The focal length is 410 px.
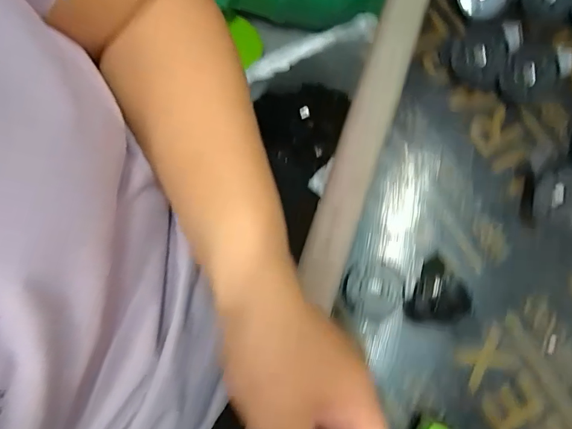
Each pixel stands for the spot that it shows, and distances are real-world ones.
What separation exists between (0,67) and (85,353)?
14.5 centimetres

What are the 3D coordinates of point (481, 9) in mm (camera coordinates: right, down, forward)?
(160, -167, 301)

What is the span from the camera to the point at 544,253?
26.7 centimetres

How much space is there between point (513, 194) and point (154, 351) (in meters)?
0.270

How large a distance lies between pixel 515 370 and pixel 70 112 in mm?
301

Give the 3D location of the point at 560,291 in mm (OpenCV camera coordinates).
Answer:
(192, 54, 262)

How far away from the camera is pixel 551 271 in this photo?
26.5 centimetres

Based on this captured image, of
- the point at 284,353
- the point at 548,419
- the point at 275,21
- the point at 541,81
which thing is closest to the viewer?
the point at 284,353

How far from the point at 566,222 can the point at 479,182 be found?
2.60 inches

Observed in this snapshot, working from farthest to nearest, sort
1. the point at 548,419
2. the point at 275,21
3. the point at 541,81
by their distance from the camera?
the point at 275,21 > the point at 541,81 > the point at 548,419

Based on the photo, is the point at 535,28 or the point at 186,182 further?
the point at 535,28

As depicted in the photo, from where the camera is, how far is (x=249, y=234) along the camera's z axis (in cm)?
23.3

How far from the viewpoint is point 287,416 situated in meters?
0.211

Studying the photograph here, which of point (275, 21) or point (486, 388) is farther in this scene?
point (275, 21)

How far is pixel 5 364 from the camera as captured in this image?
0.653 ft

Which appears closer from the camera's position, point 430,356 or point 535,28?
point 430,356

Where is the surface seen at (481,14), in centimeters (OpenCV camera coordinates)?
(16.1, -16.4, 30.3)

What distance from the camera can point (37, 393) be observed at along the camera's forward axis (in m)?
0.215

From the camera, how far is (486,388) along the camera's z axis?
10.22 inches

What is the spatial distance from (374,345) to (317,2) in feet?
3.178

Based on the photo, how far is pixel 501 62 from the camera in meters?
0.283

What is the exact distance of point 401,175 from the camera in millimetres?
297
